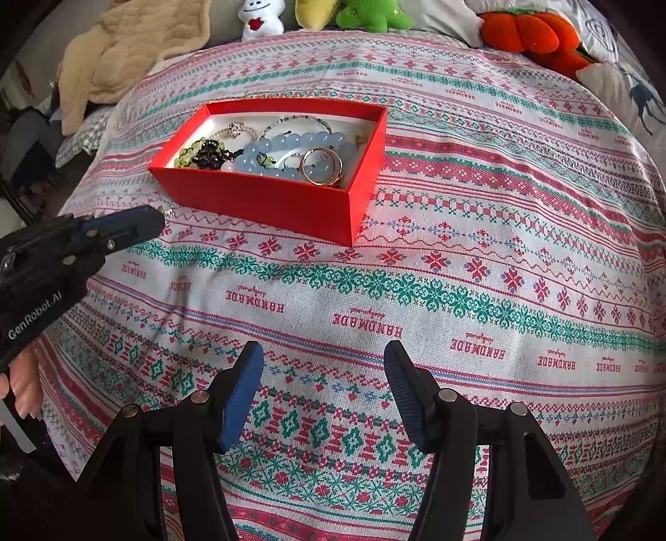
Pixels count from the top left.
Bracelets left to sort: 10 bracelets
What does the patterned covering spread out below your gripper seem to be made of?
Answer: Woven fabric
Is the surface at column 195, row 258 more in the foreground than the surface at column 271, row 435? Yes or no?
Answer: No
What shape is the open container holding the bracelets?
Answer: It is rectangular.
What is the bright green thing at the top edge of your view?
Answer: It looks like a plush toy.
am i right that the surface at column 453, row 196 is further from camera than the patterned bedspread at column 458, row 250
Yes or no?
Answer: Yes
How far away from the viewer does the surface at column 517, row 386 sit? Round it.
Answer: 5 inches
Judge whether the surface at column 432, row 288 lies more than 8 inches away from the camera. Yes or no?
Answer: No
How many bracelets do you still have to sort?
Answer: 10 bracelets
